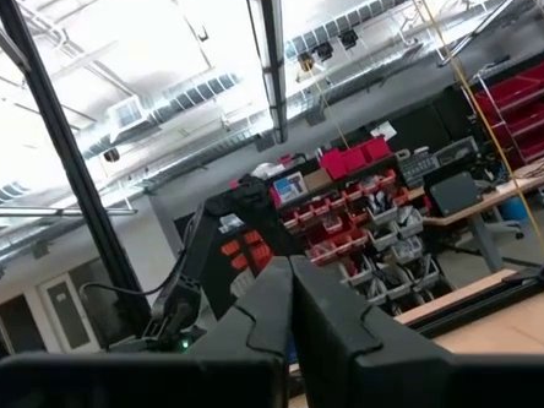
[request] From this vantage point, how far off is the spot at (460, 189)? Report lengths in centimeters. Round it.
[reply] 232 cm or so.
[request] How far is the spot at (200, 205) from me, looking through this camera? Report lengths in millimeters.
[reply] The depth is 713 mm.
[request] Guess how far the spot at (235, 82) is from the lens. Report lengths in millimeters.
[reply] Approximately 4132 mm.
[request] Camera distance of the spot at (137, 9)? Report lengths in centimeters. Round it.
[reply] I'd say 283 cm.
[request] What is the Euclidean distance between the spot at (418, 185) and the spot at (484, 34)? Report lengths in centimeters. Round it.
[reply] About 358 cm, straight-line.
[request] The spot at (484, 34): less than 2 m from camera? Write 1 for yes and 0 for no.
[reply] 0
